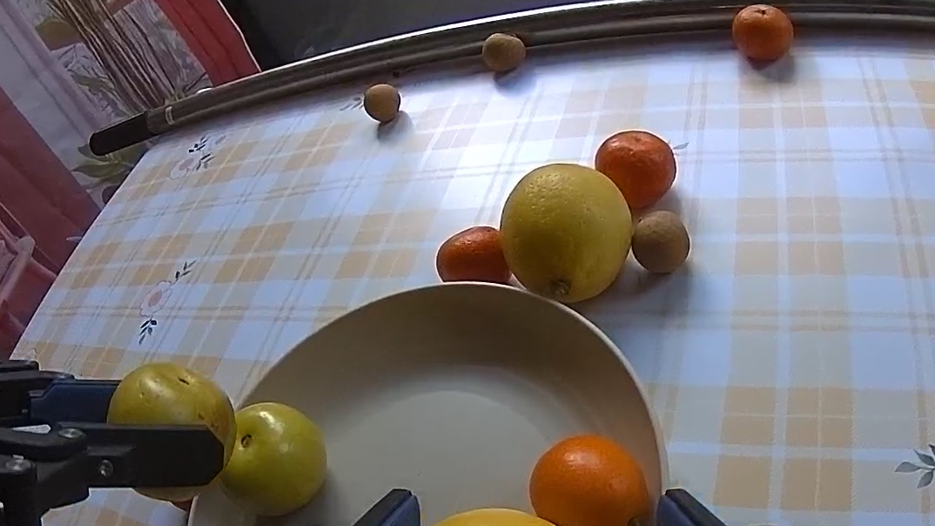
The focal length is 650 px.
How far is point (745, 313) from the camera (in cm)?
25.4
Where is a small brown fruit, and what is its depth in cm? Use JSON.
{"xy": [660, 240], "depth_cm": 26.2}
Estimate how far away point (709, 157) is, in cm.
31.3
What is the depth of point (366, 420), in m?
0.276
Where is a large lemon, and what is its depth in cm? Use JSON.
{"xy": [566, 232], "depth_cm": 24.7}
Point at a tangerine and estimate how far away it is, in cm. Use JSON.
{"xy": [762, 30], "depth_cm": 33.3}
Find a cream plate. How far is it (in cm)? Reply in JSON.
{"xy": [451, 378], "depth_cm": 27.4}
